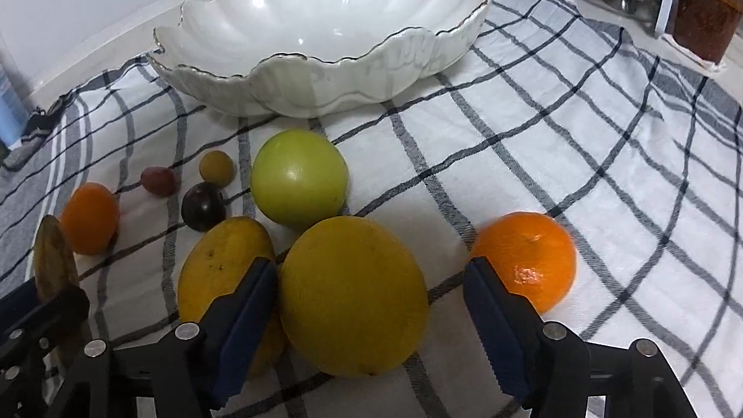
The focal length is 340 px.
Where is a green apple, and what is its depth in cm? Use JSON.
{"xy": [299, 177], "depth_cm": 15.0}
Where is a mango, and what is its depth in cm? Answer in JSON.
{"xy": [222, 261], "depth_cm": 12.9}
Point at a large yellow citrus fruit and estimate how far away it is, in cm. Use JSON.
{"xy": [353, 296], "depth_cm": 9.7}
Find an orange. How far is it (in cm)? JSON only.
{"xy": [526, 261], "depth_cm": 11.6}
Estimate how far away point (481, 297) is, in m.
0.09
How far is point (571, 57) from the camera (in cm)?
26.8
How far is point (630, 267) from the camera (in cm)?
13.6
